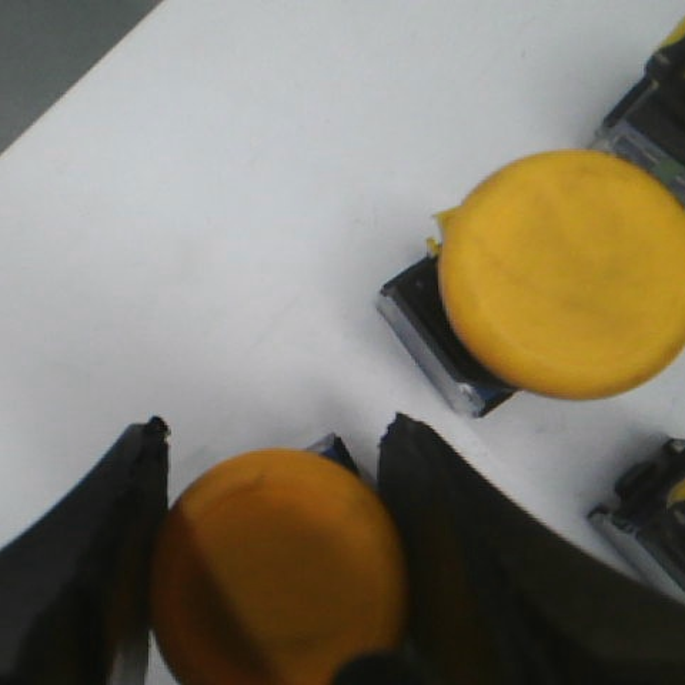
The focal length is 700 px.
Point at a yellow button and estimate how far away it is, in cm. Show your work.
Position in the image: (568, 273)
Edges: (495, 172), (650, 378)
Span in the image = sqrt((650 - 495)**2 + (378 - 172)**2) = 258 px
Physical span ~ 3.7 cm
Distance = focal length * physical span / span in the image = 700 * 3.7 / 258 = 10.0 cm
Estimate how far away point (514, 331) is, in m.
0.10
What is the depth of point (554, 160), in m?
0.11
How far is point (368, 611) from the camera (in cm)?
10.0
